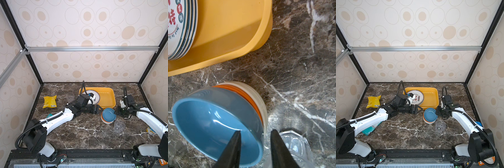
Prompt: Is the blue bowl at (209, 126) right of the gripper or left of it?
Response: Left.

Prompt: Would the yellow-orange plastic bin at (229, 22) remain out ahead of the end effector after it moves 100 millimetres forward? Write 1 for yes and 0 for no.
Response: 1

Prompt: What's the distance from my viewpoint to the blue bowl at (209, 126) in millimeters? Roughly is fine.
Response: 158 millimetres.

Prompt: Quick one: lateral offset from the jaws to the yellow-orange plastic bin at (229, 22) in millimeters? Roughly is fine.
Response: 50 millimetres to the left.

